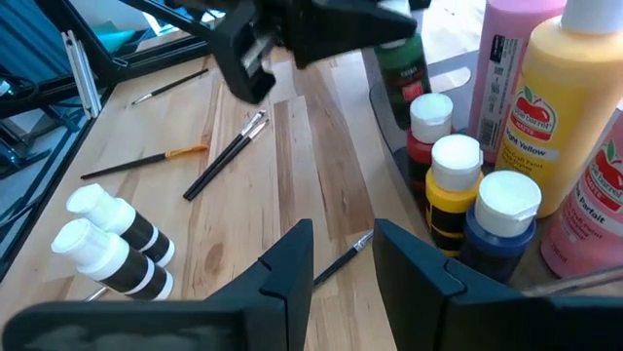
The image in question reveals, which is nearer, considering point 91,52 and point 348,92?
point 348,92

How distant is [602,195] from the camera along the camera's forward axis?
0.153 m

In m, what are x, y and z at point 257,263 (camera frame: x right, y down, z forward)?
(-0.014, 0.020, 0.071)

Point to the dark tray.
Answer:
(388, 123)

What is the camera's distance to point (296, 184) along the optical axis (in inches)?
12.92

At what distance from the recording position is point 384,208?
0.284 meters

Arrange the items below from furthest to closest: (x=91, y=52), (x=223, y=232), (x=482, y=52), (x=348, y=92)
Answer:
(x=91, y=52), (x=348, y=92), (x=223, y=232), (x=482, y=52)

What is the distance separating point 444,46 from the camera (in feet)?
1.414

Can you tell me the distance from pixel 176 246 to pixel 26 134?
2.951 m

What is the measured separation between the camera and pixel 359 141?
1.140 ft

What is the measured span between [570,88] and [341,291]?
19.3cm

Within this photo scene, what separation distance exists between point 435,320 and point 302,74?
446 millimetres

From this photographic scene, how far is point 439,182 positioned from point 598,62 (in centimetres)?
9.1

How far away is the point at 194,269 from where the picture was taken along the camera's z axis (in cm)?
28.9

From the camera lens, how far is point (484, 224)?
0.530ft

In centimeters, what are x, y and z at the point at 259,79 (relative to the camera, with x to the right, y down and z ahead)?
(-3.5, -5.8, 19.2)

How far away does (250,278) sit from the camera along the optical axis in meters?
0.064

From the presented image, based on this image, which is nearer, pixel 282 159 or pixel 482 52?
pixel 482 52
